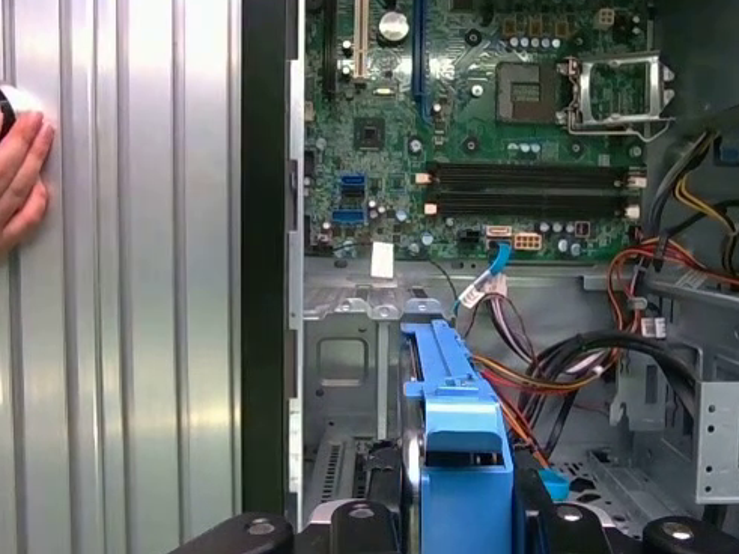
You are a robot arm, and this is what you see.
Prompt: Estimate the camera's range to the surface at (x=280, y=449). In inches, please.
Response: 10.7 inches

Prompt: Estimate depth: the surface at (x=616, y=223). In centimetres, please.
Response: 41.4 centimetres

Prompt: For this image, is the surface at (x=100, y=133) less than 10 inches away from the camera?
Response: No

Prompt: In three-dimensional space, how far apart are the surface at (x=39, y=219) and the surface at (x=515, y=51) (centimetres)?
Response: 35.4 centimetres

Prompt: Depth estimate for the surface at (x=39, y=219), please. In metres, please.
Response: 0.429 metres

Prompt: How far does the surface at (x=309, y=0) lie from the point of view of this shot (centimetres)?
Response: 40.0 centimetres

